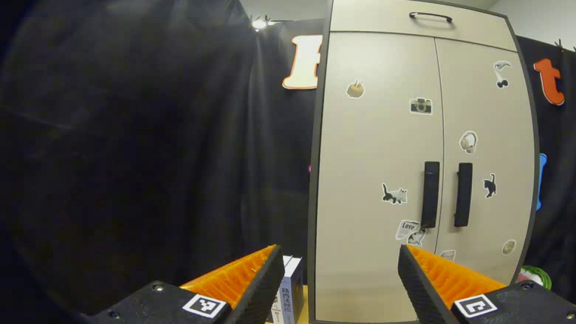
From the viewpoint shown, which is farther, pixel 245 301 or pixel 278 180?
pixel 278 180

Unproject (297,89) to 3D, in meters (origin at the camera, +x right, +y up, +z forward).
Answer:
(0.034, 0.347, 0.961)

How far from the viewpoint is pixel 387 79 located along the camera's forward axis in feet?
1.401

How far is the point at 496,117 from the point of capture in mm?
348

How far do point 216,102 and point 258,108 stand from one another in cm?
24.9

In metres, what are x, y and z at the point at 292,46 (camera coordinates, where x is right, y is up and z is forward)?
(-0.003, 0.612, 0.988)

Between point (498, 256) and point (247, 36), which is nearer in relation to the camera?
point (498, 256)

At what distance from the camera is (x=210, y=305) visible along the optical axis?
0.076 metres

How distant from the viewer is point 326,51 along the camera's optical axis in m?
0.468

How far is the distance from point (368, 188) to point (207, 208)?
0.589 metres

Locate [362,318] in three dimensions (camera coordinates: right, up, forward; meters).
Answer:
(0.146, -0.435, 0.432)

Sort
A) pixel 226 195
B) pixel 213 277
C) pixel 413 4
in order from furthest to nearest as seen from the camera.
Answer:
1. pixel 226 195
2. pixel 413 4
3. pixel 213 277

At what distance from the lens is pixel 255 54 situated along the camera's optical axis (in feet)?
3.370

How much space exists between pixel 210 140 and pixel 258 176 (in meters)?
0.281

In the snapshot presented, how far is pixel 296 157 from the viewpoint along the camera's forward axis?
960mm

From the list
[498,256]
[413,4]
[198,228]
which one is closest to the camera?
[498,256]

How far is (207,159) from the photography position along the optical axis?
31.83 inches

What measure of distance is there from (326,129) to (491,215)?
0.416 meters

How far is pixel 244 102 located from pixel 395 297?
97.0 cm

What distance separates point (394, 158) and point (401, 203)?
102 mm

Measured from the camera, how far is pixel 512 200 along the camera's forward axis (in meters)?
0.328

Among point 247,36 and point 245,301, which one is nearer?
point 245,301

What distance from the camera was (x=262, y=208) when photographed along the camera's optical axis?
3.257 ft
